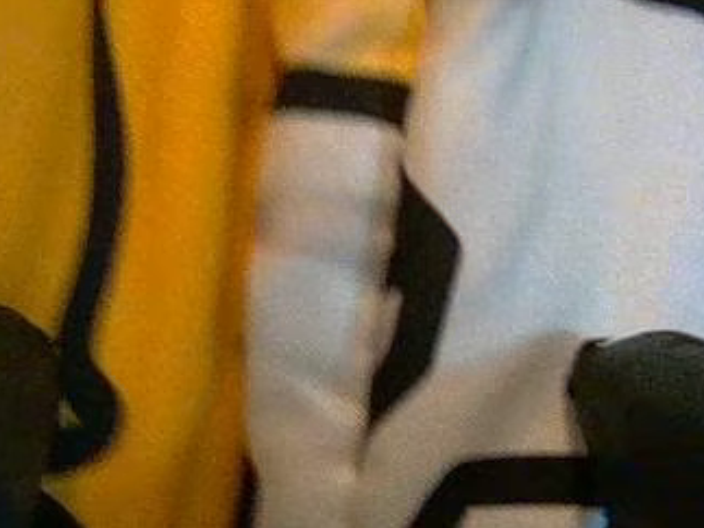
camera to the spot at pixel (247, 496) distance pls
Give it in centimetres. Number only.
11.6
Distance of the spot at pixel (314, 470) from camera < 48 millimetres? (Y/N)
N
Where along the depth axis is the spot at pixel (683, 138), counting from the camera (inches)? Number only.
5.0
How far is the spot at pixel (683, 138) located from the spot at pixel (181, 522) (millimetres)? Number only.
85
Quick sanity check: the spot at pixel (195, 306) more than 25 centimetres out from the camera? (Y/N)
N
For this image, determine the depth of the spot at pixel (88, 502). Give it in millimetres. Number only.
110
